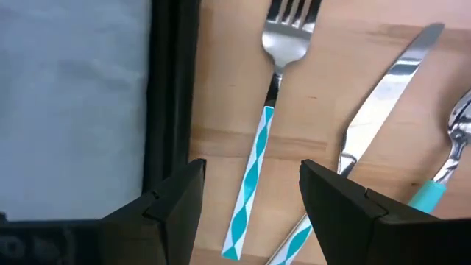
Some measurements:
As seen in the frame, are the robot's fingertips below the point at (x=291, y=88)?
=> yes
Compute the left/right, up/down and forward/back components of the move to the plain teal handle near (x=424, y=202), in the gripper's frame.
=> 113 mm to the right; 41 mm down; 33 mm forward
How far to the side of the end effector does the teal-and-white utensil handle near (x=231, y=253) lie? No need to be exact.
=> 14 mm to the left
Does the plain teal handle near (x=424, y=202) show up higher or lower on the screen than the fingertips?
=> lower
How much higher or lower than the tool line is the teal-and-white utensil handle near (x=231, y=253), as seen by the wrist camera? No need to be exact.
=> 100 mm down
